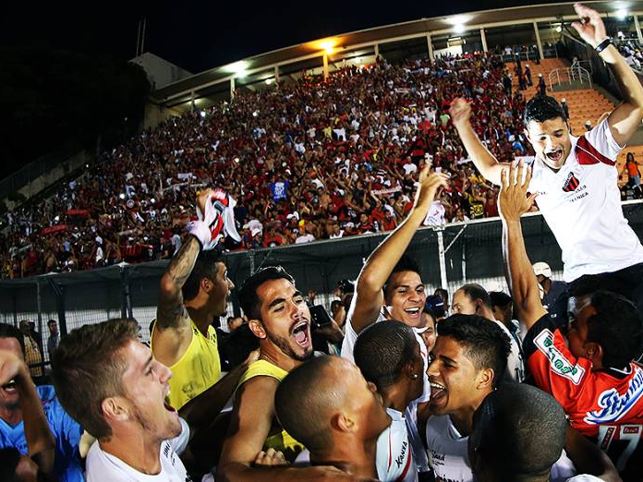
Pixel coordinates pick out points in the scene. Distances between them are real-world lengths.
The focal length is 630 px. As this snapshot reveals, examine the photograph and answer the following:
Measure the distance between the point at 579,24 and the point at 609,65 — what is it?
1.06 ft

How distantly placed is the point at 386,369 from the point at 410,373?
13 cm

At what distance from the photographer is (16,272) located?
19.1 m

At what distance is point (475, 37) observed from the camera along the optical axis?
112 ft

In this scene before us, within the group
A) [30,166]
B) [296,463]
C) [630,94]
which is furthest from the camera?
[30,166]

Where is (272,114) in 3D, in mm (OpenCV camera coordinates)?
(-2226, -5707, 28389)

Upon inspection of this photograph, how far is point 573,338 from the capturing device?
3020mm

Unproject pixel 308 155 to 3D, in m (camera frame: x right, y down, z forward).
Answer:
(-0.44, -2.76, 20.48)

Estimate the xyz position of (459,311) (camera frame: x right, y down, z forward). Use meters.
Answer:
(1.10, 0.56, 5.08)

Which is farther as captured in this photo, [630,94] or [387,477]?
[630,94]

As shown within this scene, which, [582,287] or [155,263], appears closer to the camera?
[582,287]

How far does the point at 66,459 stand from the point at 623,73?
3601mm

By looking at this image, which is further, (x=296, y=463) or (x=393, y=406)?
(x=393, y=406)

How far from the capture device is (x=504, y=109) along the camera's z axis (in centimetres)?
2009

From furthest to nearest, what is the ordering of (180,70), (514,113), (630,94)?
(180,70)
(514,113)
(630,94)

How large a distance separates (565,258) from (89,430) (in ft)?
10.1

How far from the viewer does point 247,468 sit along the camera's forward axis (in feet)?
7.72

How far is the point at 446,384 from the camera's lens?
2749 millimetres

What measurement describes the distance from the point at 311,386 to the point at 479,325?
101 cm

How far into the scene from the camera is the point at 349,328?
342cm

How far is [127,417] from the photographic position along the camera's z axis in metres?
2.25

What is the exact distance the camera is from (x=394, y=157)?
1844 cm

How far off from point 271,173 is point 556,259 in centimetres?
1034
